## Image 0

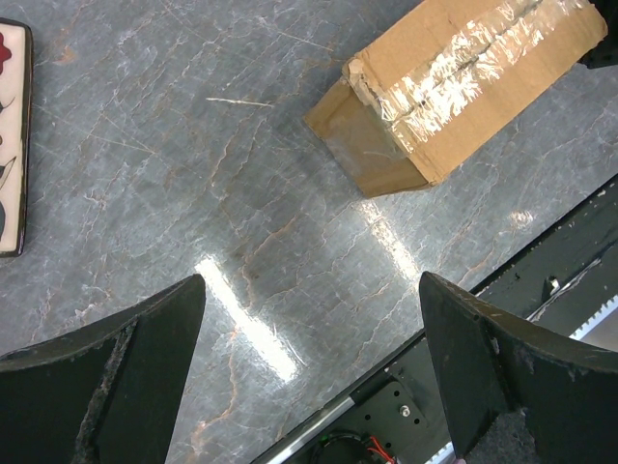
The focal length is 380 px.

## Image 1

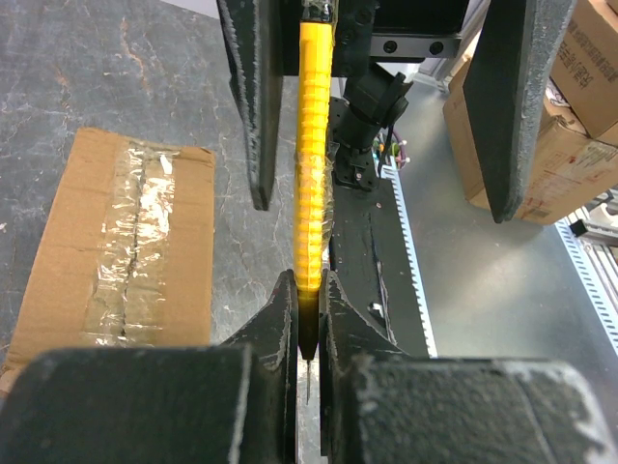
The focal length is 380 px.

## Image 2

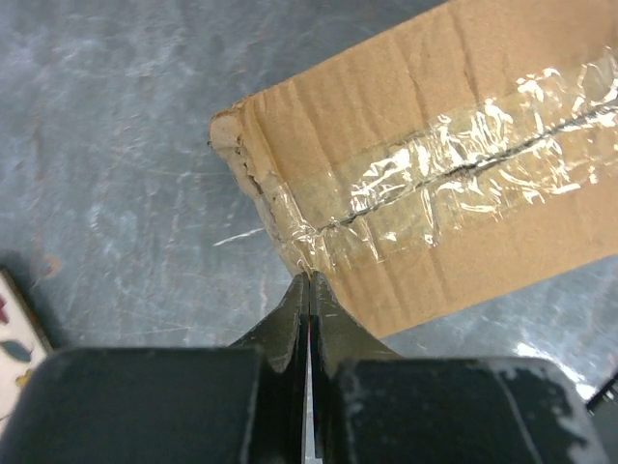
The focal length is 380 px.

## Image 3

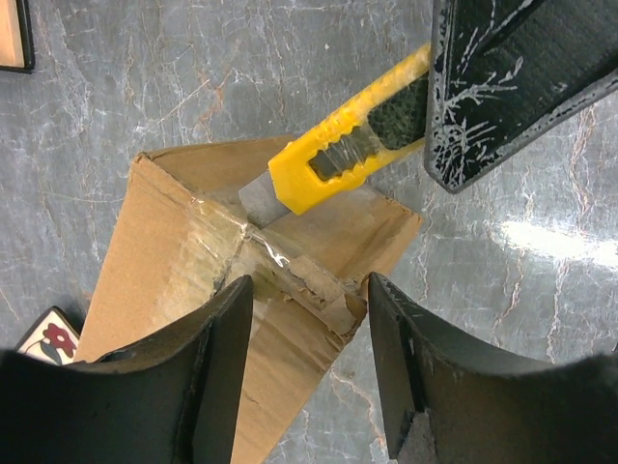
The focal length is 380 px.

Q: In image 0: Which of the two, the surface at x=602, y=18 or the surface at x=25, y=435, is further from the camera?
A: The surface at x=602, y=18
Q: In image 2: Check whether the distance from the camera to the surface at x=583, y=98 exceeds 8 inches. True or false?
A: False
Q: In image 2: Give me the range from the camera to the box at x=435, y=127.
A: Roughly 5.2 inches
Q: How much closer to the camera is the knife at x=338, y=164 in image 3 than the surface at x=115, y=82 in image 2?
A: 5.7 inches
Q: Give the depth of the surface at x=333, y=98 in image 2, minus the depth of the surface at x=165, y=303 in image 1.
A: -4.7 inches
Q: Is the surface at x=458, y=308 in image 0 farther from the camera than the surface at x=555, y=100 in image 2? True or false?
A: False
